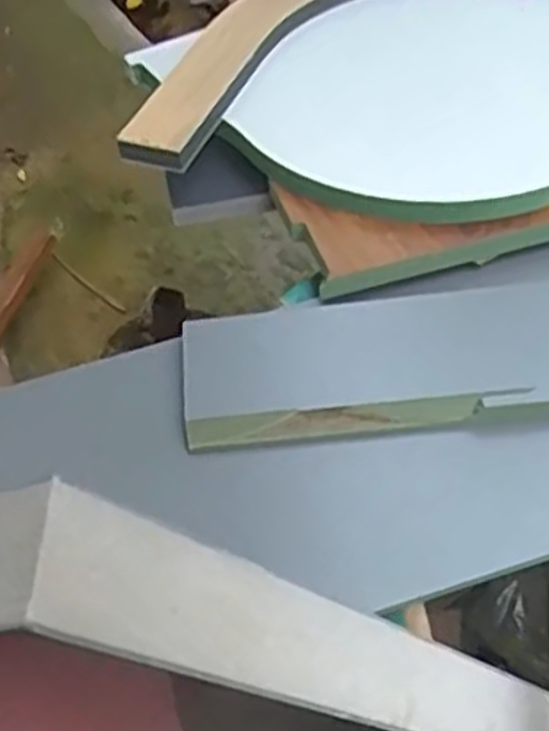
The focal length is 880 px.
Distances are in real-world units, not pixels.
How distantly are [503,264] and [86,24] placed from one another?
61.94 inches

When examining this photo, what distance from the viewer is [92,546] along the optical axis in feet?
0.305

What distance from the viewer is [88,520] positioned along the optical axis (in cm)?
9.3

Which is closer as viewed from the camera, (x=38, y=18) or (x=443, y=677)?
(x=443, y=677)

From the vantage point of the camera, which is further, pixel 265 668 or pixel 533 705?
pixel 533 705

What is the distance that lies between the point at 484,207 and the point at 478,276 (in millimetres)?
47

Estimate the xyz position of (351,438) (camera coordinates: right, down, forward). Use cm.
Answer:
(4.7, 4.6, 53.9)

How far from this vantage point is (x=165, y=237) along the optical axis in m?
1.430

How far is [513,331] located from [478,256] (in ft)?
0.192

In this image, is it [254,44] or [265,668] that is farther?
[254,44]

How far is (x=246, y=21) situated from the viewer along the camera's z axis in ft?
2.505

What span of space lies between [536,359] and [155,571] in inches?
21.65

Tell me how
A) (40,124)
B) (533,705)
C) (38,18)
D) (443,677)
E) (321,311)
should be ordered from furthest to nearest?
1. (38,18)
2. (40,124)
3. (321,311)
4. (533,705)
5. (443,677)

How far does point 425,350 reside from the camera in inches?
23.93

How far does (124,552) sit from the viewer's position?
96 millimetres

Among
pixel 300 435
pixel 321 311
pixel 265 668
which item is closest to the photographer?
pixel 265 668

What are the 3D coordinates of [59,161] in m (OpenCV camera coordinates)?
(-0.385, -0.359, 1.638)

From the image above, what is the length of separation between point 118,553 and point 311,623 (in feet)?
0.122

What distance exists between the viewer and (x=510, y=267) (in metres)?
0.633

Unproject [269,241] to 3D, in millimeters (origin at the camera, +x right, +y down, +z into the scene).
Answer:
(-8, -190, 1419)

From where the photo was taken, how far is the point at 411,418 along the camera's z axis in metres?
0.543

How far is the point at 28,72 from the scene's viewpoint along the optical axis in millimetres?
1834

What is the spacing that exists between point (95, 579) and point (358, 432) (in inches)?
17.89
